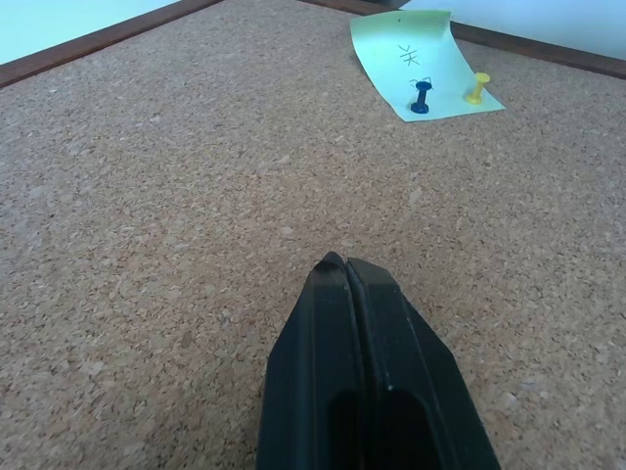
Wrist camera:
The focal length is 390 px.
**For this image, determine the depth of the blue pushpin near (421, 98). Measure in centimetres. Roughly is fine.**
17 cm

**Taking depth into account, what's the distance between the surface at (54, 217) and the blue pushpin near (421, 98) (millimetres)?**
148 mm

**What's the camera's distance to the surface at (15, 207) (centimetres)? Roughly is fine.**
12 cm

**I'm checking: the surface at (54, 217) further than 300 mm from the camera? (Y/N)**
N

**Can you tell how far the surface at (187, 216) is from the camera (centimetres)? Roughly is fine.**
12 cm

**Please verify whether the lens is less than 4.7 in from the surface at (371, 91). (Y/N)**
N

